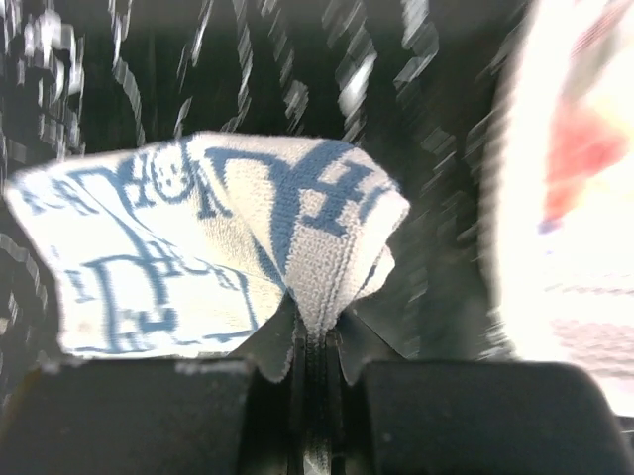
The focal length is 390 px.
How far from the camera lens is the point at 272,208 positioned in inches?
4.85

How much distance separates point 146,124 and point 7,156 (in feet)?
0.310

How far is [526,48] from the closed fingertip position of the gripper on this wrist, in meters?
0.133

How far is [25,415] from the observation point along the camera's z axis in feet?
0.103

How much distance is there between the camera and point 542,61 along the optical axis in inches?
6.34

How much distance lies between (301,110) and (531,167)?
0.463 feet

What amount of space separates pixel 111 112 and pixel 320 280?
0.217 metres

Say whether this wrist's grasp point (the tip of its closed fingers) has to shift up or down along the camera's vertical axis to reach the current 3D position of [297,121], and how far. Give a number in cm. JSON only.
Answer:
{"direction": "up", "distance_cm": 9.7}

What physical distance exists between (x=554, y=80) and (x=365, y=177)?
10.7 cm

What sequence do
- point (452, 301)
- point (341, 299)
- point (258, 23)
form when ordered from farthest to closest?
1. point (452, 301)
2. point (258, 23)
3. point (341, 299)

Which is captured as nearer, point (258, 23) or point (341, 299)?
point (341, 299)

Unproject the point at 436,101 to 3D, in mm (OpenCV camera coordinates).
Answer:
(74, -90, 247)

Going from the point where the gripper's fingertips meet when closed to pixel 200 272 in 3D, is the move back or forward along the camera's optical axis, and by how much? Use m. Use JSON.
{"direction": "forward", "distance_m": 0.075}

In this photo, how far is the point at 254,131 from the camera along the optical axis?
9.83 inches

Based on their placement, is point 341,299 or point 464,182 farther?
point 464,182

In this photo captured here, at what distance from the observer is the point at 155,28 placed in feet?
0.784

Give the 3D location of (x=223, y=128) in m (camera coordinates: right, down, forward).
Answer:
(-0.063, -0.073, 0.249)

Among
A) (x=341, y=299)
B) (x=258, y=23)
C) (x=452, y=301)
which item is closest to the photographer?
(x=341, y=299)

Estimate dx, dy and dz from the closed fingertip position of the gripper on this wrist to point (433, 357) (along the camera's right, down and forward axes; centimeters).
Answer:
(8.2, 6.3, 12.7)

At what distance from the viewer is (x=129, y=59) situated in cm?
24.2

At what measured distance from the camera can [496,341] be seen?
274 mm

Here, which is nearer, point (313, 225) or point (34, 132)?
point (313, 225)

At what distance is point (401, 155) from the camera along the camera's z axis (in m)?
0.253

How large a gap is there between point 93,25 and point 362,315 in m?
0.254

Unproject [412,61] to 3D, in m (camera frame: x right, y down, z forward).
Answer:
(0.058, -0.114, 0.243)

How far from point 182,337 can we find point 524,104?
22.2 centimetres

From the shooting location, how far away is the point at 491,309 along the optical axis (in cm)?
27.0
